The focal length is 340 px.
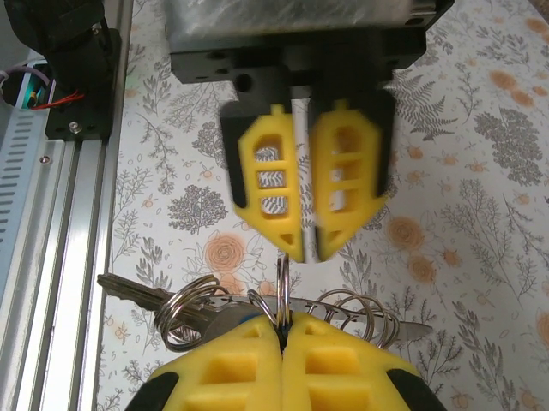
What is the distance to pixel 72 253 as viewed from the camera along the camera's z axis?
33.0cm

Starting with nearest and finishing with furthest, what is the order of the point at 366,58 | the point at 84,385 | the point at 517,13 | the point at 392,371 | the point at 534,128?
the point at 392,371
the point at 366,58
the point at 84,385
the point at 534,128
the point at 517,13

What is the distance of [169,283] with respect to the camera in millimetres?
322

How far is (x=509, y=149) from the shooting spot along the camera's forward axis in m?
0.434

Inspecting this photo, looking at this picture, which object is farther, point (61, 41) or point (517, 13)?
point (517, 13)

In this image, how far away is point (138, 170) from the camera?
0.380 m

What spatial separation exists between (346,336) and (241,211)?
64 millimetres

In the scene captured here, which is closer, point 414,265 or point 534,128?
point 414,265

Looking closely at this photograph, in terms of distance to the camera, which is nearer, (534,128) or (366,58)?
(366,58)

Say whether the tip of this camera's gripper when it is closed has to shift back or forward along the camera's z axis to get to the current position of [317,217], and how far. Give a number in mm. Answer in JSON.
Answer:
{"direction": "forward", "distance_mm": 36}

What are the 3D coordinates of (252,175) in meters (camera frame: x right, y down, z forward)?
(-0.009, -0.011, 0.121)

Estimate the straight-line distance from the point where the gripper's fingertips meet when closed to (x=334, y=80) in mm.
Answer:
81

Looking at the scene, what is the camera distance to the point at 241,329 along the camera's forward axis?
0.268 ft

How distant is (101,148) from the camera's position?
39.6 cm

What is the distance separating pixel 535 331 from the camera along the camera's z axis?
323mm

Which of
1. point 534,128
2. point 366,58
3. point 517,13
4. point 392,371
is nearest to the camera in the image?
point 392,371

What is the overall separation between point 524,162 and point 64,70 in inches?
22.58

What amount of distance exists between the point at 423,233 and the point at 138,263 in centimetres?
30.1

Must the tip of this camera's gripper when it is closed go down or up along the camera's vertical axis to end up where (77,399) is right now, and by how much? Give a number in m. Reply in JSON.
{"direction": "down", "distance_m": 0.125}

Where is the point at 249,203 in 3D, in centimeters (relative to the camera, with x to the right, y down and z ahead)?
(-1.0, -0.1, 12.5)

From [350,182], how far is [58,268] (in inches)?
12.58

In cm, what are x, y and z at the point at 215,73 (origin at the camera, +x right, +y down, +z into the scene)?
(-2.3, -4.9, 12.4)

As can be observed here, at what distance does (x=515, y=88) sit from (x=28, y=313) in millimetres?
671

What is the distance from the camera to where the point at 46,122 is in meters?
0.404

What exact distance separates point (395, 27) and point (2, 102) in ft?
1.594

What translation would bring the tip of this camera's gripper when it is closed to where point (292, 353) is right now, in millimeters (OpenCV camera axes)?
(2, -5, -23)

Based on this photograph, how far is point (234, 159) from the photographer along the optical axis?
11.9 centimetres
